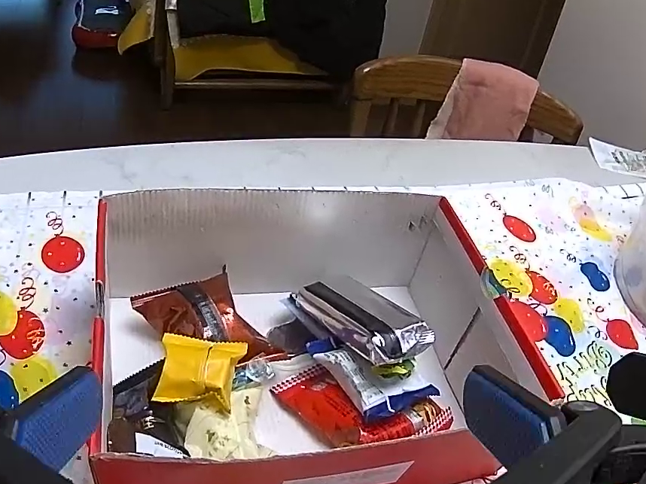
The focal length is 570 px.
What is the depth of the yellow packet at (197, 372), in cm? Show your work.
Real size ≈ 4.5 cm
Edge pixels: (163, 367), (232, 377)
Apparent size = √((232 - 163)² + (377 - 367)²) = 70 px
Distance from the camera = focal length × real size / apparent size = 570 × 4.5 / 70 = 36.6 cm
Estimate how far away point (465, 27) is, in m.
2.373
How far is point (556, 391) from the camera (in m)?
0.318
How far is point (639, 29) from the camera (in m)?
1.013
